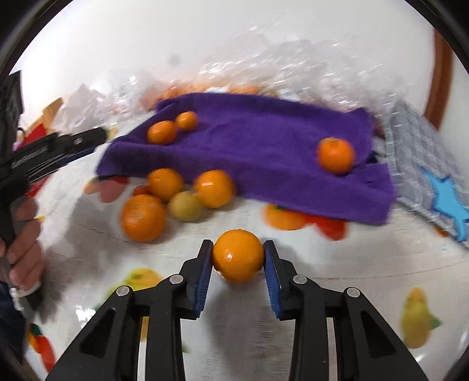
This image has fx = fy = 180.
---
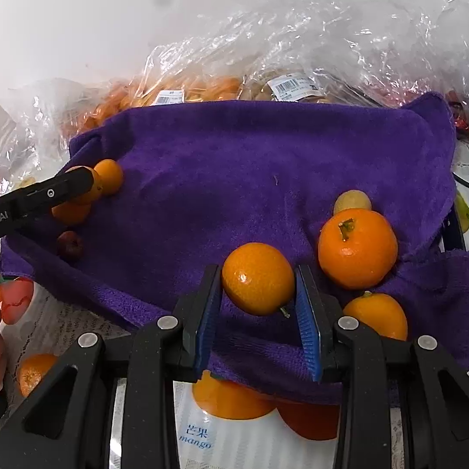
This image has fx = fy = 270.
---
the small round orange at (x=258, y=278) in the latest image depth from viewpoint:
10.3 centimetres
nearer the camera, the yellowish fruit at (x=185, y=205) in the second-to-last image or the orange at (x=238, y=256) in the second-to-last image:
the orange
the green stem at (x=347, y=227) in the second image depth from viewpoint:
12.2 centimetres
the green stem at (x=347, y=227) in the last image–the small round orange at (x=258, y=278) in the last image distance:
5.0 centimetres
